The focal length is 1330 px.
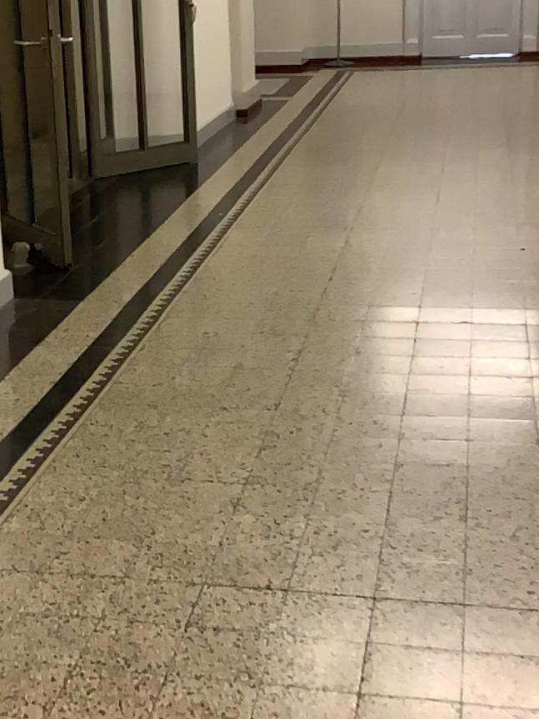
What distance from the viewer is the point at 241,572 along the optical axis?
129 inches

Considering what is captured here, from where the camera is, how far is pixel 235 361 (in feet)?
15.8

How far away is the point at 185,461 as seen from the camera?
156 inches

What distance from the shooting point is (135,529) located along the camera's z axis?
3.52 m

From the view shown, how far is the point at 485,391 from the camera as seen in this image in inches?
175

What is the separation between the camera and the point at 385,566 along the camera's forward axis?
10.8 ft

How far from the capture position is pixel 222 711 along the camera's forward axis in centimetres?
270

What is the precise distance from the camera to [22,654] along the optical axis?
2902 mm
